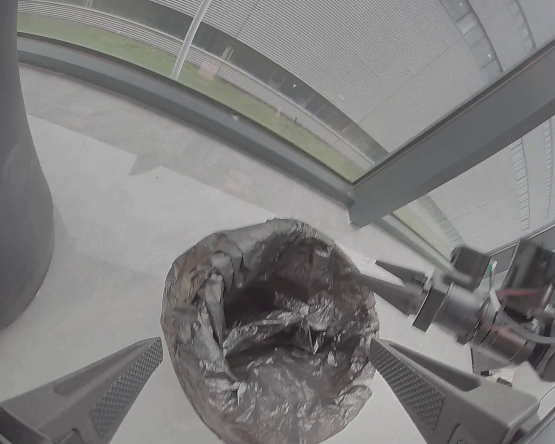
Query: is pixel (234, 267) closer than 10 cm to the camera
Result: Nope
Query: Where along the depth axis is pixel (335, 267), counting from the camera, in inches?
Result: The depth of pixel (335, 267) is 10.4 in.
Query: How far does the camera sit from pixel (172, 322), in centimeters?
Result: Relative to the camera, pixel (172, 322) sits at a depth of 14.7 cm.
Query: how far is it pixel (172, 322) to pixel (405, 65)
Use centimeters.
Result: Measured point to point, pixel (172, 322) and pixel (405, 65) are 72.4 cm apart.
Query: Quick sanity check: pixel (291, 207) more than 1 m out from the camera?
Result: Nope
